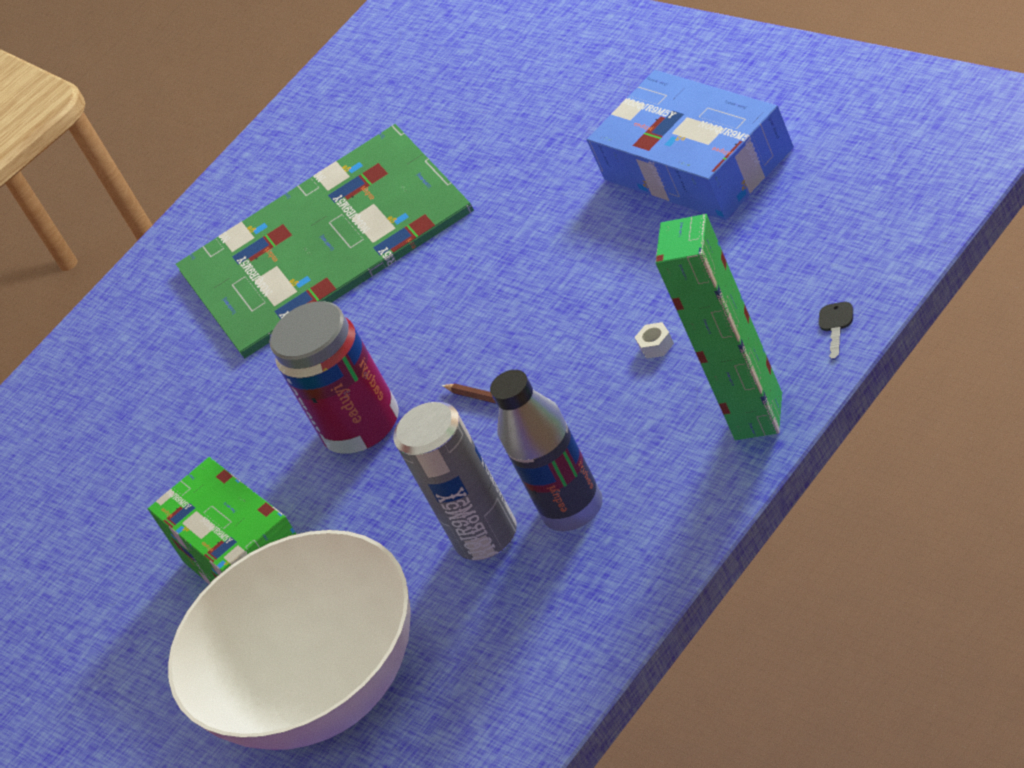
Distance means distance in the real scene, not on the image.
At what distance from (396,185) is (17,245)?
1749 mm

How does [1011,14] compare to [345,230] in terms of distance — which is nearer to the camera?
[345,230]

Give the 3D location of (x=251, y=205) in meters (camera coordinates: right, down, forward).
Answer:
(-0.245, -0.168, 2.575)

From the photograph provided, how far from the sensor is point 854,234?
2244mm

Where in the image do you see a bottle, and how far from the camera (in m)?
[544, 454], 2.069 m

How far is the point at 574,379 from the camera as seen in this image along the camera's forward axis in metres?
2.244

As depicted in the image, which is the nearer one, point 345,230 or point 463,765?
point 463,765

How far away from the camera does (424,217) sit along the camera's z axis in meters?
2.451

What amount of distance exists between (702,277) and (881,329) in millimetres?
217

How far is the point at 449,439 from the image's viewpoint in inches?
80.75

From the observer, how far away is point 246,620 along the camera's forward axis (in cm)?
213.6

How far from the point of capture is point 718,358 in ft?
6.773

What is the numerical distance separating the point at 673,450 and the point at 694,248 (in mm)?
213

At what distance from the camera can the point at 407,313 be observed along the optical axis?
93.74 inches

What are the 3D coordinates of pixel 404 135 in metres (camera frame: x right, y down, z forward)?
(-0.100, -0.231, 2.548)

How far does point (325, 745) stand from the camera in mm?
2061

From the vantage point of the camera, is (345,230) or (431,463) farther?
(345,230)

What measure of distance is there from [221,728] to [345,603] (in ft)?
0.476
